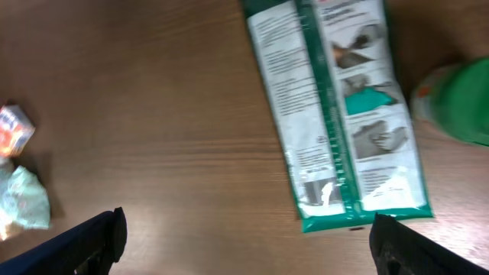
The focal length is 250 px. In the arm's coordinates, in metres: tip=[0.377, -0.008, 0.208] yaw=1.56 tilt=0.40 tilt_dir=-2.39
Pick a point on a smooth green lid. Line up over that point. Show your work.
Smooth green lid: pixel (461, 98)
Spot straight below the gripper: (292, 143)
Offset right in the image ≈ 0.126 m
Offset up in the image ≈ 0.051 m
Image right, in the arm's axes = (cos(yaw), sin(yaw)) = (cos(1.56), sin(1.56)) = (0.011, 1.000)
Image up, in the arm's axes = (-sin(yaw), cos(yaw)) = (-1.000, 0.011)
Move = offset right · image right + offset up · image up = 0.126 · (0.011, 1.000) + 0.051 · (-1.000, 0.011) = (-0.050, 0.127) m
New position = tip + move = (0.377, -0.008) + (-0.050, 0.127) = (0.327, 0.119) m
Distance to move = √((-0.050)² + 0.127²) = 0.136 m
Lined up already (within 0.02 m)? 0.136 ≥ 0.02, so no
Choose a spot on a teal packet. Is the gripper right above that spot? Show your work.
Teal packet: pixel (319, 38)
Spot straight below the gripper: (292, 143)
Offset right in the image ≈ 0.025 m
Offset up in the image ≈ 0.115 m
Image right, in the arm's axes = (cos(yaw), sin(yaw)) = (cos(1.56), sin(1.56)) = (0.011, 1.000)
Image up, in the arm's axes = (-sin(yaw), cos(yaw)) = (-1.000, 0.011)
Move = offset right · image right + offset up · image up = 0.025 · (0.011, 1.000) + 0.115 · (-1.000, 0.011) = (-0.115, 0.026) m
New position = tip + move = (0.377, -0.008) + (-0.115, 0.026) = (0.262, 0.018) m
Distance to move = √((-0.115)² + 0.026²) = 0.118 m
Lined up (within 0.02 m)? 0.118 ≥ 0.02, so no
